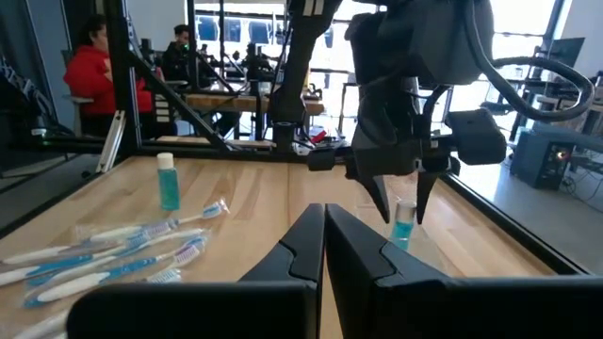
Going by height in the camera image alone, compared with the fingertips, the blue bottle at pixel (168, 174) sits higher.
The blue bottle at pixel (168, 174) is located 42.5 centimetres from the end effector's fingertips.
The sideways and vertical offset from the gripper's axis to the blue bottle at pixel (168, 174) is 21.7 centimetres to the left and 12.4 centimetres down.
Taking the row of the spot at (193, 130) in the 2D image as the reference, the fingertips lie below it.
